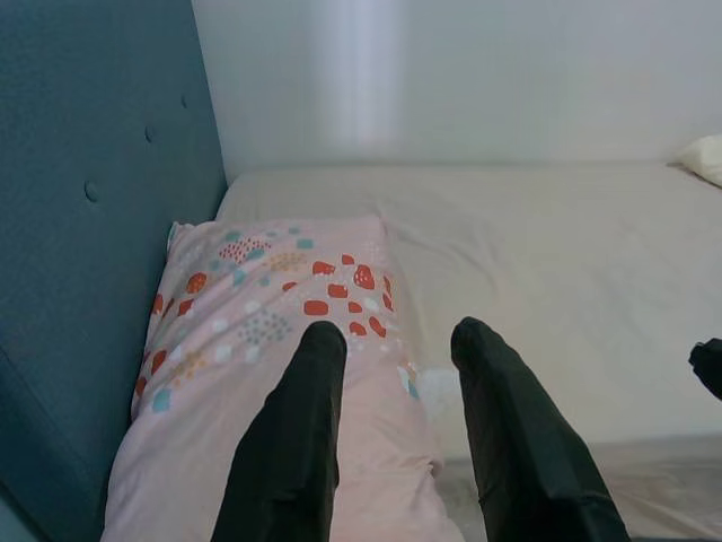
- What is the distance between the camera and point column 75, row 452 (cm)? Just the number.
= 44.6
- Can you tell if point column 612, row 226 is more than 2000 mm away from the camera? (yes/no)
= no
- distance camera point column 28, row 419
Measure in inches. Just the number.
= 15.6
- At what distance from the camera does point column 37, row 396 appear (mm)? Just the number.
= 394
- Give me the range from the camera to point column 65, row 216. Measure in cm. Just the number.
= 44.1
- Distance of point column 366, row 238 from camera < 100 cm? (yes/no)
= yes
